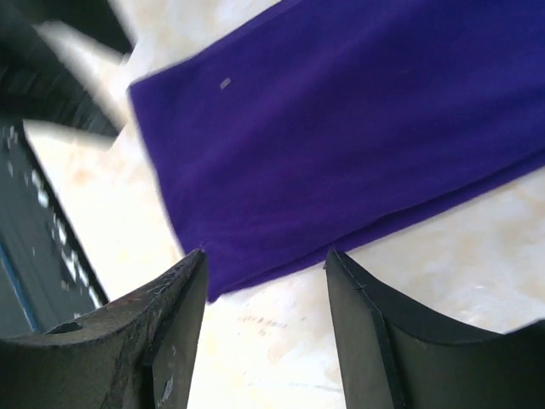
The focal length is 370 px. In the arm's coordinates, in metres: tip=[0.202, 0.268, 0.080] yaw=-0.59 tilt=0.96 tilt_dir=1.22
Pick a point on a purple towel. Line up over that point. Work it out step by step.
Purple towel: at (364, 108)
Where the gripper would land: (305, 248)
Offset right in the picture ≈ 0.033 m
Offset up in the picture ≈ 0.076 m
Picture right, in the arm's axes = (cos(yaw), sin(yaw)) = (cos(-0.59), sin(-0.59)) = (0.831, -0.556)
Picture up, in the arm's axes = (-sin(yaw), cos(yaw)) = (0.556, 0.831)
Move = offset right × picture right + offset up × picture up = 0.033 × (0.831, -0.556) + 0.076 × (0.556, 0.831) = (0.070, 0.045) m
Target = tip + move = (0.202, 0.268) + (0.070, 0.045) = (0.272, 0.313) m
Distance to move = √(0.070² + 0.045²) = 0.083 m
Lined up already (within 0.02 m)? 0.083 ≥ 0.02, so no
